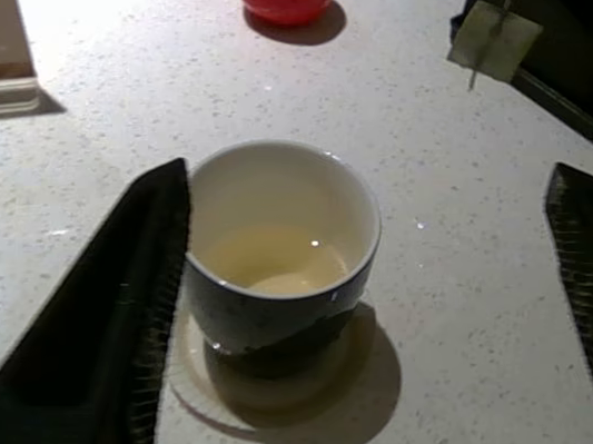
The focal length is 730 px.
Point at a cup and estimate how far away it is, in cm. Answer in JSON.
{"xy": [286, 222], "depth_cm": 36.5}
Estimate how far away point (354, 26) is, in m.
0.569
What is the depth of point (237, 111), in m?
0.497
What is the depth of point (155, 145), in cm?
46.9
